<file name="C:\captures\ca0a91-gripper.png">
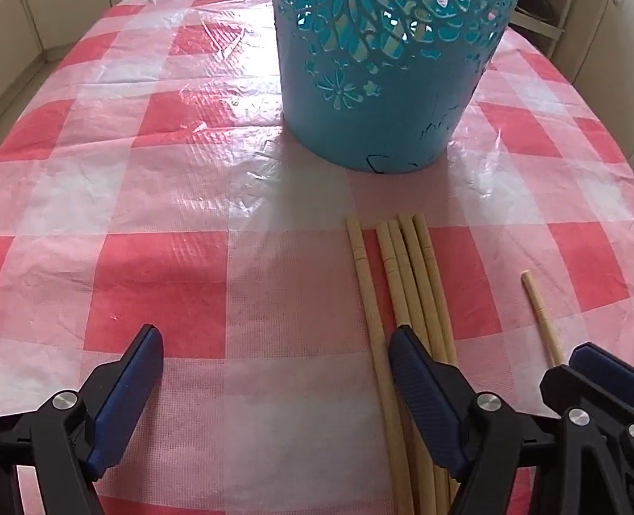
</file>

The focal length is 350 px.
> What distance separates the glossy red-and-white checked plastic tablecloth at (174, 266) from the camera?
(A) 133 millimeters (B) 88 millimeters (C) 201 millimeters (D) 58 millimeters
(A) 133 millimeters
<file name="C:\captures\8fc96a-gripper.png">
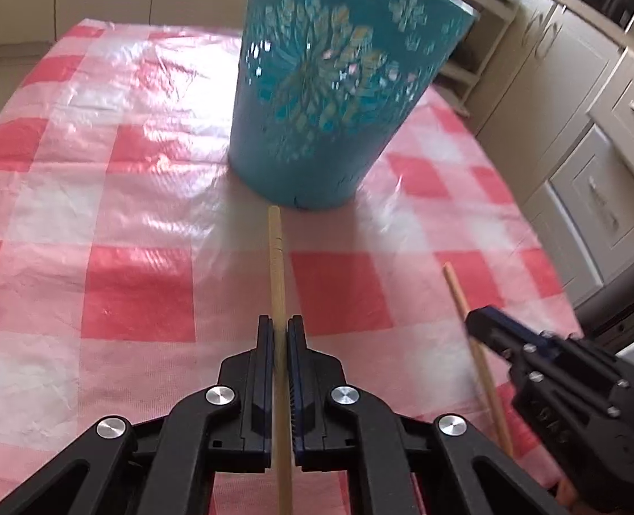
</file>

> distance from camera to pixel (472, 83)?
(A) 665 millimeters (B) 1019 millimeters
(B) 1019 millimeters
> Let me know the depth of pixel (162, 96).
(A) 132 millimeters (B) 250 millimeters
(B) 250 millimeters
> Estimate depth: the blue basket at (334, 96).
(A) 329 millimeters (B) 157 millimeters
(B) 157 millimeters
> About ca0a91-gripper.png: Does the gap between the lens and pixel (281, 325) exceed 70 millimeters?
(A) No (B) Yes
(B) Yes
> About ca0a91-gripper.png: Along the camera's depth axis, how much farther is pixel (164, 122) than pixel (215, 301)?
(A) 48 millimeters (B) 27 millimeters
(A) 48 millimeters
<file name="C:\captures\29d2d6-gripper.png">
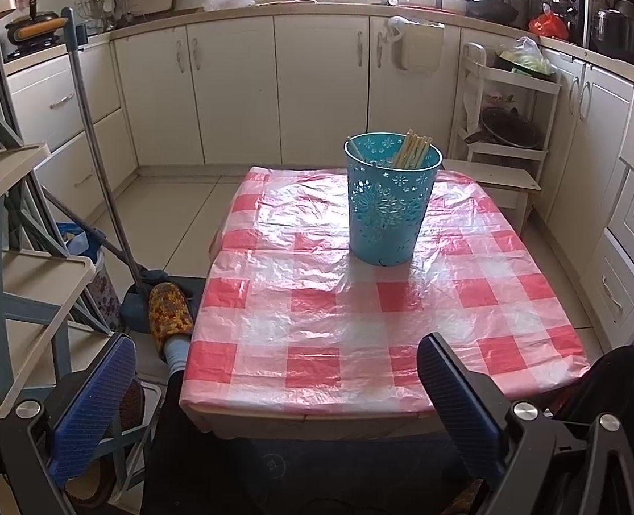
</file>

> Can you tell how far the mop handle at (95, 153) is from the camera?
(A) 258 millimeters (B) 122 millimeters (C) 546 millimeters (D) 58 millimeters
(C) 546 millimeters
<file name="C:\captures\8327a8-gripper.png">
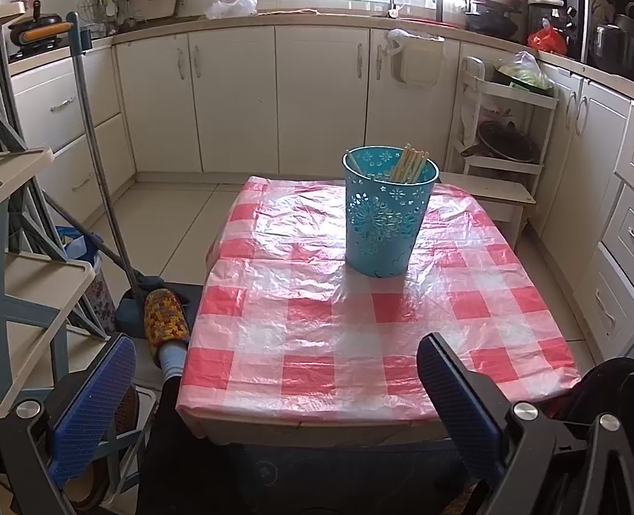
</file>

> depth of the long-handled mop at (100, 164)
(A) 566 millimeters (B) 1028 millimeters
(A) 566 millimeters
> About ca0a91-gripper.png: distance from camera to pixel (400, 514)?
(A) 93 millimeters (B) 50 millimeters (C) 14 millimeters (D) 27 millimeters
(A) 93 millimeters
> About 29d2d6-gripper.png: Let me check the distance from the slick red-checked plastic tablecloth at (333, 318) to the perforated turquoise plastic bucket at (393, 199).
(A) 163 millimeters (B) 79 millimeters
(A) 163 millimeters
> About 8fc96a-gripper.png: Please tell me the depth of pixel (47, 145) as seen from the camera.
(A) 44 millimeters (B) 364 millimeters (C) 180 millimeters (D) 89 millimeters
(C) 180 millimeters
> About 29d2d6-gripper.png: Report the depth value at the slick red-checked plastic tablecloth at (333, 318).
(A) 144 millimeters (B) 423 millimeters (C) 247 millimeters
(B) 423 millimeters
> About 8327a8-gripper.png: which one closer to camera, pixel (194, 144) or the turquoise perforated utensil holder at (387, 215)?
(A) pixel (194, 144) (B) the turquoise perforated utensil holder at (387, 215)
(B) the turquoise perforated utensil holder at (387, 215)
